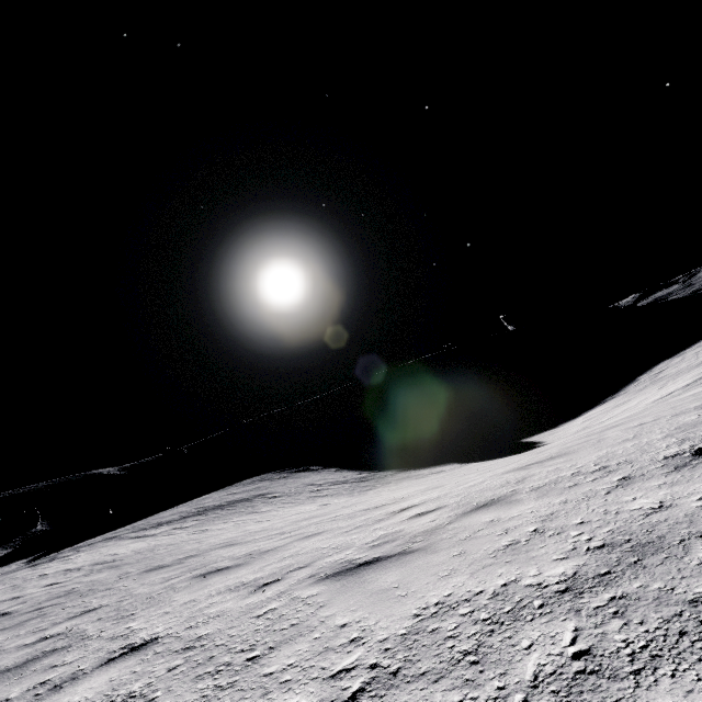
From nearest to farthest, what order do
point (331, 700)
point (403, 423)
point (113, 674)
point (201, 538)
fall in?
1. point (331, 700)
2. point (113, 674)
3. point (201, 538)
4. point (403, 423)

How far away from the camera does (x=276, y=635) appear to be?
2.51 meters

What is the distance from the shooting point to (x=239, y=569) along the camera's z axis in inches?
228

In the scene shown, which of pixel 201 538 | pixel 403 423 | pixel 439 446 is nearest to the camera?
pixel 201 538

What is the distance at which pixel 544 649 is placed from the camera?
144 cm

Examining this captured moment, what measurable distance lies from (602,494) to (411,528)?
220 cm

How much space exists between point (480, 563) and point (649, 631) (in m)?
1.27

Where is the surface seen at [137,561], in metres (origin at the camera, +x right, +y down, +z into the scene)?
(-7.27, 7.15, 11.95)

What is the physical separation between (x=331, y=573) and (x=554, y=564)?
228 cm

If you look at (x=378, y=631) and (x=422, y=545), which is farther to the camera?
(x=422, y=545)

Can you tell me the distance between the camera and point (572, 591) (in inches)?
70.0

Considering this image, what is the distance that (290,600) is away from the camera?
10.4 ft

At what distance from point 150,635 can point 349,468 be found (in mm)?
34483

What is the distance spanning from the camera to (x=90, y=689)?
273 cm

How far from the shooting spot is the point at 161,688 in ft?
7.60

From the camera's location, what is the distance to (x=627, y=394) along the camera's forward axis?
2742cm

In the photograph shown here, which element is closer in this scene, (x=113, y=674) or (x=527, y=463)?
(x=113, y=674)

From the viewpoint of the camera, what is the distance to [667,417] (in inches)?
247

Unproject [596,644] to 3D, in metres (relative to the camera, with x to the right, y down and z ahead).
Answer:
(0.96, 1.15, 1.37)

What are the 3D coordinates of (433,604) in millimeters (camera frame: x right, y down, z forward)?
(506, 1553, 2146)

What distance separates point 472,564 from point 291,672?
4.51 ft

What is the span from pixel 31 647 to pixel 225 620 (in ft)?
13.1

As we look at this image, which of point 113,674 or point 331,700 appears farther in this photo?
point 113,674
